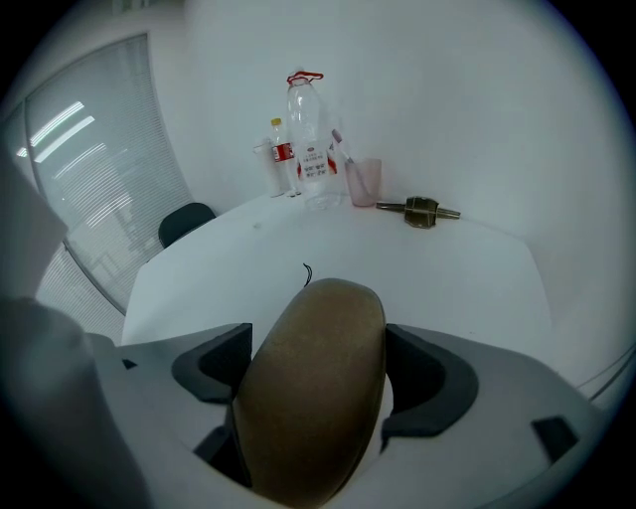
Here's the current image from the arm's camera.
Query: Estimate the distance from the camera to the point at column 352, row 163. A rough figure will do.
Result: About 31 cm.
Query: Which object lies further away from the lens, the point at column 291, row 144 or the point at column 436, row 190?
Result: It's the point at column 291, row 144.
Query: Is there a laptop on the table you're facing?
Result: No, there isn't.
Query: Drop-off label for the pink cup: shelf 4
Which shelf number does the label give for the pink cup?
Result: The label gives shelf 4 for the pink cup.
Query: What's farther from the viewpoint: the point at column 370, row 344 or the point at column 289, row 263?
Result: The farther one is the point at column 289, row 263.
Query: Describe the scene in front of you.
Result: A white table stands against a plain white wall, with clear plastic bottles, a pinkish cup holding a stick-like item, and a dark olive object with rods sticking out of both sides near its back edge. A brown rounded object is up close between the black jaws of the gripper. To the left there are a dark chair and a large glass panel with blinds.
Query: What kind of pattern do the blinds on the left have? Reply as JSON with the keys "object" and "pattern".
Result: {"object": "blinds", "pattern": "thin parallel lines"}
Query: distance from camera to the point @ column 307, row 273? A rough figure will do.
Result: Its depth is about 20 cm.
